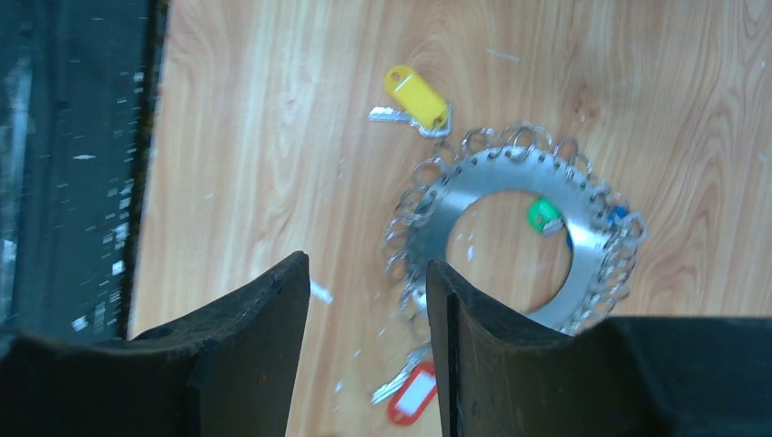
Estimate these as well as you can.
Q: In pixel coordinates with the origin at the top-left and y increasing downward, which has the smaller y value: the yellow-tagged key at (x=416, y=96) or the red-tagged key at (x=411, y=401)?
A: the yellow-tagged key
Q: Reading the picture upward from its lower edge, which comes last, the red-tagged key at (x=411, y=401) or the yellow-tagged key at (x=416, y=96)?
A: the yellow-tagged key
